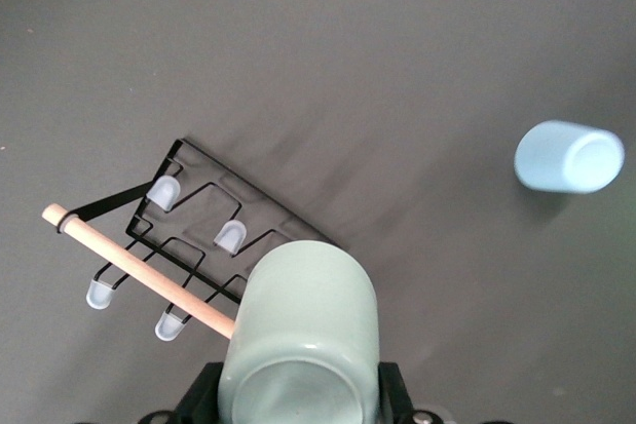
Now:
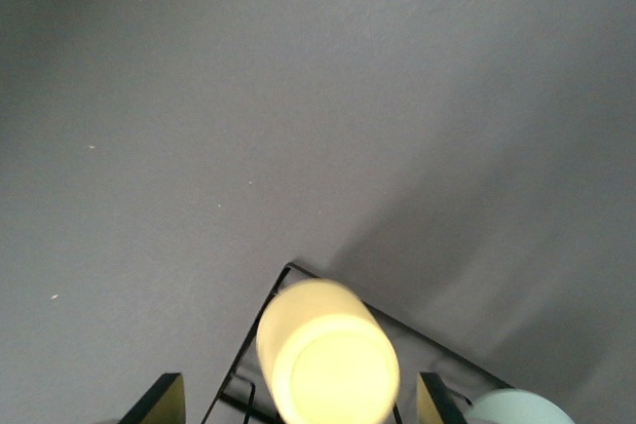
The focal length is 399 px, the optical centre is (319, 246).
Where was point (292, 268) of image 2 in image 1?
[184, 143]
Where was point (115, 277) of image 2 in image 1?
[50, 136]
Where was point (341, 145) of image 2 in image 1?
[222, 50]
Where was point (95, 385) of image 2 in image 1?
[34, 218]
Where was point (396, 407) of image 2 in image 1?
[255, 251]
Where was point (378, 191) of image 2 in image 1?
[248, 89]
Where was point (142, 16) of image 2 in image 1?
out of view
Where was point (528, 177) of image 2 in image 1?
[356, 90]
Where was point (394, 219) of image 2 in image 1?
[258, 111]
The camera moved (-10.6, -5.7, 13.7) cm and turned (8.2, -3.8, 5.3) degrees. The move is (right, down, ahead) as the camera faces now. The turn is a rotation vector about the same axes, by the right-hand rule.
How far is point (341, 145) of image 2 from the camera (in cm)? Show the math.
Match in image 1: (222, 50)
Lens distortion: small
Without the rotation = (222, 50) rotated by (-8.2, 3.8, -5.3) degrees = (240, 127)
Shift in x = 240 - 341 = -101 px
Pixels from centre = 240 - 319 = -79 px
Depth = (focal length * move right - pixels from centre * move ahead) / shift = (399 * (-10.6) - (-79) * 13.7) / (-101) = (-4229.4 - (-1082.3)) / (-101) = -3147.1 / (-101) = 31.2 cm
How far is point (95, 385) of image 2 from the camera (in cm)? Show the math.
Match in image 1: (34, 218)
Lens distortion: small
Without the rotation = (34, 218) rotated by (-8.2, 3.8, -5.3) degrees = (72, 299)
Shift in y = 299 - 385 = -86 px
Pixels from centre = 299 - 246 = 53 px
Depth = (focal length * move down - pixels from centre * move ahead) / shift = (399 * (-5.7) - 53 * 13.7) / (-86) = (-2274.3 - 726.1) / (-86) = -3000.4 / (-86) = 34.9 cm
